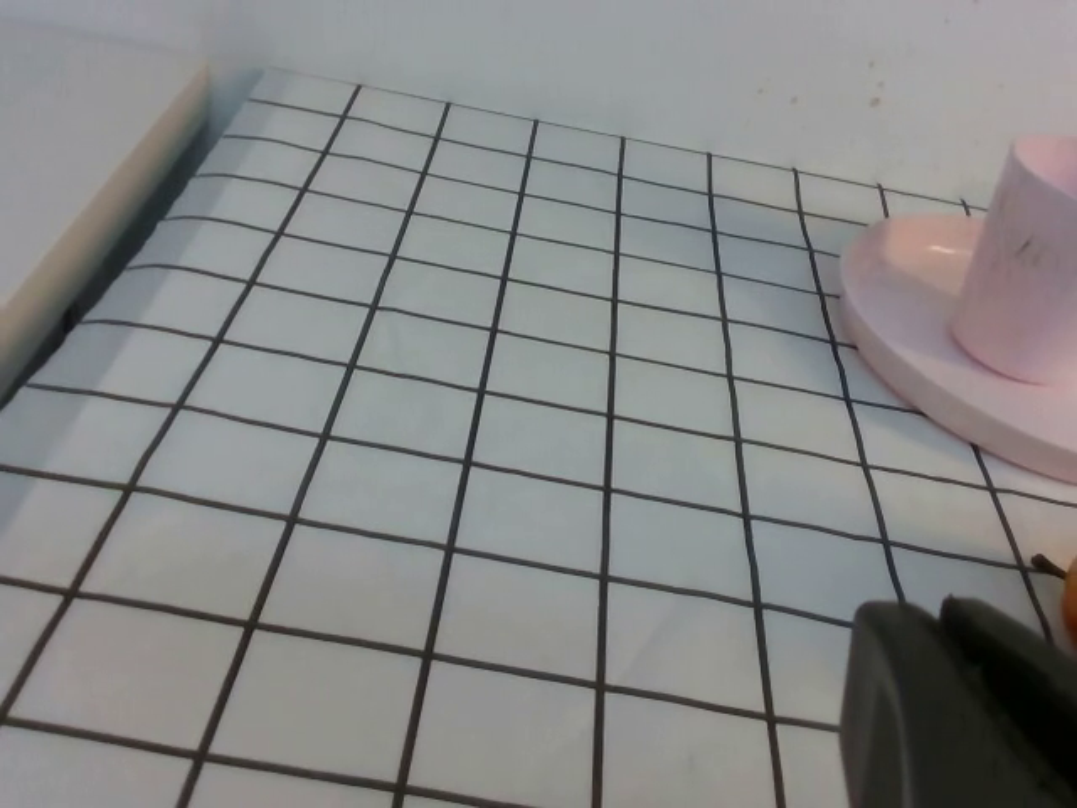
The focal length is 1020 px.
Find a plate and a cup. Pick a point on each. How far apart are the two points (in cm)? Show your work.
Plate: pixel (909, 322), depth ≈ 47.4 cm
Cup: pixel (1025, 260), depth ≈ 41.3 cm
Difference across the image ≈ 3.1 cm
Depth difference = 47.4 - 41.3 = 6.1 cm
Total distance = √(difference across the image² + depth difference²) = √(3.1² + 6.1²) = 6.8 cm
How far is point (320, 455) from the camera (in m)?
0.345
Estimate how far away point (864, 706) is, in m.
0.109
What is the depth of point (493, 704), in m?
0.283
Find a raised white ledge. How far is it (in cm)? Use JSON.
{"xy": [68, 187], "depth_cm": 43.7}
